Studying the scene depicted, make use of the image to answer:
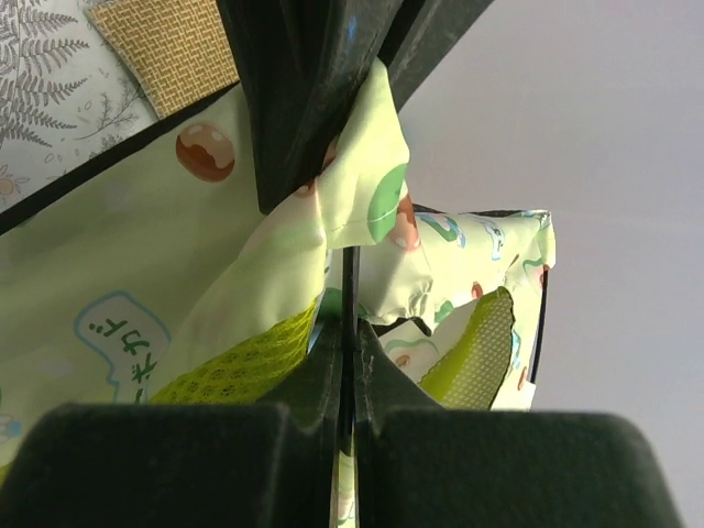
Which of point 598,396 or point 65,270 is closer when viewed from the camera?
point 65,270

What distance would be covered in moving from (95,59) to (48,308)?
1.187 ft

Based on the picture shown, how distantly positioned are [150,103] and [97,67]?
0.180 ft

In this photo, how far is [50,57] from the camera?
357mm

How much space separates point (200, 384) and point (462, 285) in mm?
130

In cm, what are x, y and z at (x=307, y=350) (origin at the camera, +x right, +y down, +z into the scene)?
(-1.1, 1.9, 10.2)

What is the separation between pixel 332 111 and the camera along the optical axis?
0.091m

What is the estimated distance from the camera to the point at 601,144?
0.603 m

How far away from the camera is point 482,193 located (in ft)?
2.243

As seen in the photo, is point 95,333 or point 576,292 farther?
point 576,292

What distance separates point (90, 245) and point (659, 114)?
69.0 centimetres

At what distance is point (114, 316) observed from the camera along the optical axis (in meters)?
0.121

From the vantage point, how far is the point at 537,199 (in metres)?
0.638

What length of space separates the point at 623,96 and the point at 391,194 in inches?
26.11

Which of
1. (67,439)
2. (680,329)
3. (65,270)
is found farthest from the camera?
(680,329)

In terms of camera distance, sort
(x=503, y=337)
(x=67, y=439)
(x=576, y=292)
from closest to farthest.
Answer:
(x=67, y=439) < (x=503, y=337) < (x=576, y=292)

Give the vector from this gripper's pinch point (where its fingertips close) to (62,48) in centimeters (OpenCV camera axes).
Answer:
(-24.5, -20.6, 21.3)

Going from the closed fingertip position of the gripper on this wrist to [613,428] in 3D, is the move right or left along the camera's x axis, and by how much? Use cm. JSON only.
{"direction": "right", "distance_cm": 2.2}

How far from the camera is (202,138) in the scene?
116 mm

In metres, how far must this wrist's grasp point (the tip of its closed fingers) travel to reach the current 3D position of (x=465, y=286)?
0.074

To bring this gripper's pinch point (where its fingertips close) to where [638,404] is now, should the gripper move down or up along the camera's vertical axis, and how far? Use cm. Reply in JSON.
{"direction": "down", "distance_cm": 15.2}

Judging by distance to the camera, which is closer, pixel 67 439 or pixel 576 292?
pixel 67 439

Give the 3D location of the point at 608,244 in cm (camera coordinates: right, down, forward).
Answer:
(34.9, -3.3, 58.2)

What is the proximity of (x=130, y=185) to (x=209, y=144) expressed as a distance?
0.080 ft

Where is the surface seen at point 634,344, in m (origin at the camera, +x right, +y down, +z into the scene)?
(0.364, 0.098, 0.552)

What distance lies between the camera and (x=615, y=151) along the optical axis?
0.592 metres

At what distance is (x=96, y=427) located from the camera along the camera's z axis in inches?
1.30
